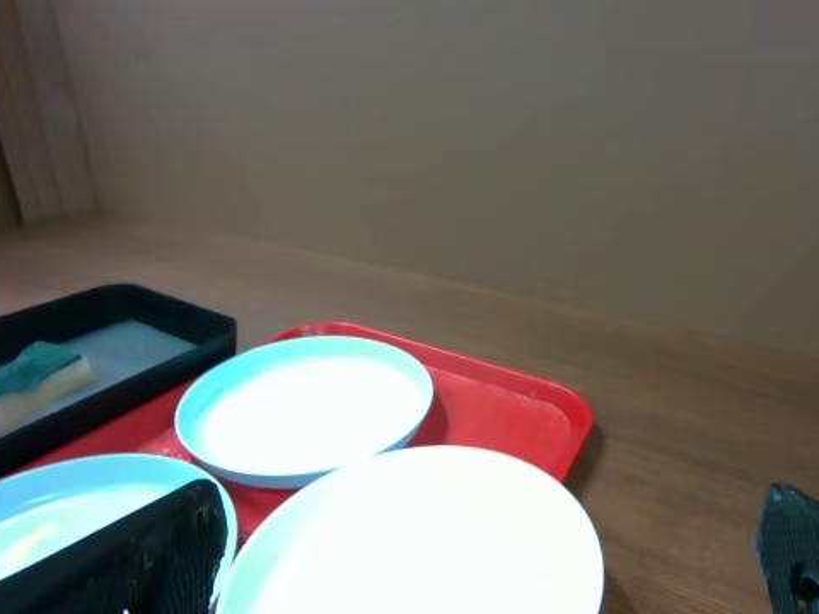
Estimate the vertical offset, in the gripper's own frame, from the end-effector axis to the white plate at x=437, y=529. Down 18.2 cm
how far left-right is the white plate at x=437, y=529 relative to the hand Left 3.3 cm
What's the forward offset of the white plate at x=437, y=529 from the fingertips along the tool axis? Approx. 16.7 cm
